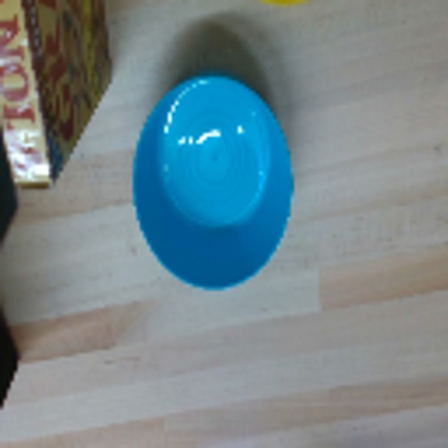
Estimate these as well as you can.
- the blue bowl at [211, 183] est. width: 11.9 centimeters
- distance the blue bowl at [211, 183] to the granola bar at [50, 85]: 15.1 centimeters
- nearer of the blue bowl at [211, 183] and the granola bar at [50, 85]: the granola bar
